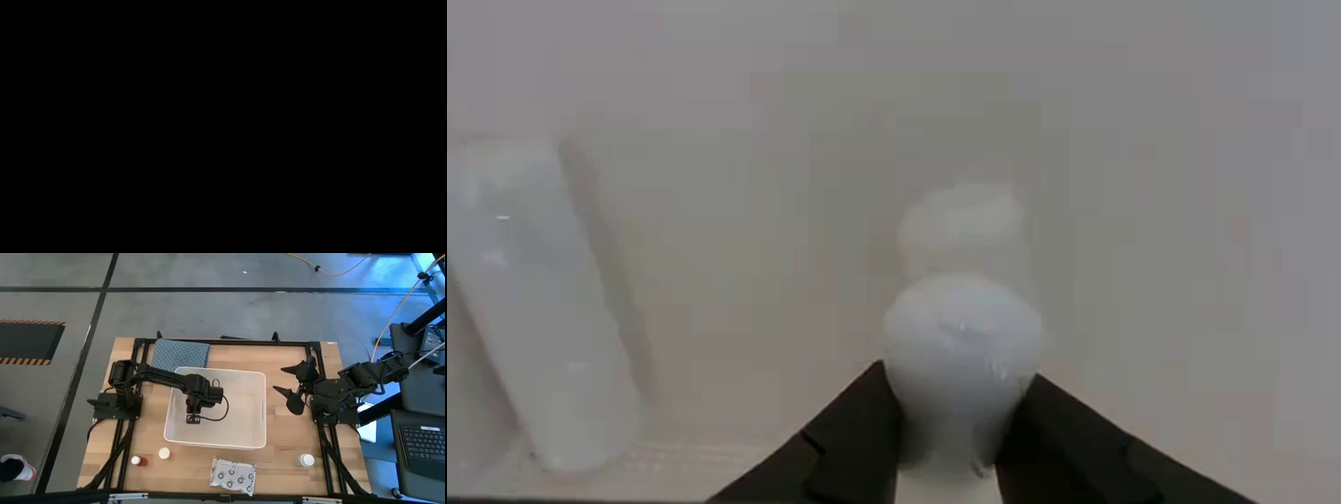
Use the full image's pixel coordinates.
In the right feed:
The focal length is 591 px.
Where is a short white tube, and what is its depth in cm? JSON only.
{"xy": [543, 301], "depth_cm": 12.1}
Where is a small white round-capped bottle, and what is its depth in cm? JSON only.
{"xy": [961, 358], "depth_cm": 8.8}
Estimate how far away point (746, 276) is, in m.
0.136
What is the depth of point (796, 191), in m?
0.128
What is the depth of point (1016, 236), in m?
0.135
